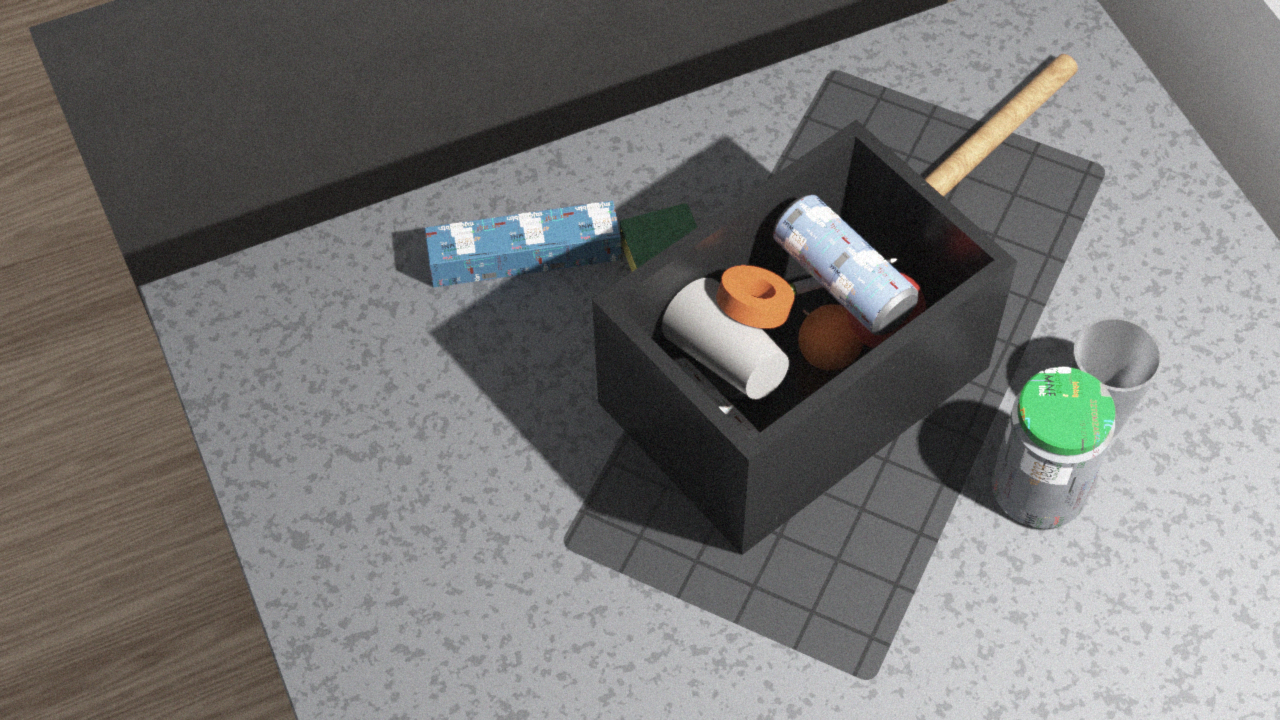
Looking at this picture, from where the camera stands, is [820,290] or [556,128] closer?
[820,290]

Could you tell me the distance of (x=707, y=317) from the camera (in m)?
1.659

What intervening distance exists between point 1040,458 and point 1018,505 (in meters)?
0.089

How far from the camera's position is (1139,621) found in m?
1.638

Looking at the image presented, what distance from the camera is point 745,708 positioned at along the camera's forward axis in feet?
5.254

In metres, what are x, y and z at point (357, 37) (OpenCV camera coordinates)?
(-0.293, -0.334, 2.001)

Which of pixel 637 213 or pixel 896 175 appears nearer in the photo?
pixel 896 175

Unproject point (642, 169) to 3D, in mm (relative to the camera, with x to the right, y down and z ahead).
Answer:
(2, -187, 1900)

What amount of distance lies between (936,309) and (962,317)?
0.040m

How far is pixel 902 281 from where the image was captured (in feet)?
5.355

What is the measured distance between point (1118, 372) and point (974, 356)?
0.130 meters

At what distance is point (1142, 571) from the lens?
1663 mm

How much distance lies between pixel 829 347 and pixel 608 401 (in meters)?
0.204

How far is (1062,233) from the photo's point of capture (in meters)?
1.853

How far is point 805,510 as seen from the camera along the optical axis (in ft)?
5.571

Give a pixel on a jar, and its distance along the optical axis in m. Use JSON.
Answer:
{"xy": [1053, 447], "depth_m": 1.570}

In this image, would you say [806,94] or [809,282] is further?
[806,94]

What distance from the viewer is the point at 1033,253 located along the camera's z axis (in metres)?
1.841
